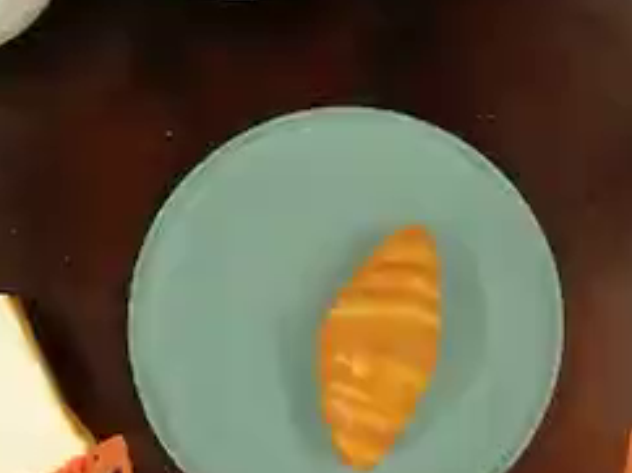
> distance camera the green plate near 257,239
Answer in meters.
I'd estimate 0.379 m.
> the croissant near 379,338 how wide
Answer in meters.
It measures about 0.065 m.
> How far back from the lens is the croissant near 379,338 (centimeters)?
Around 33.9 cm.
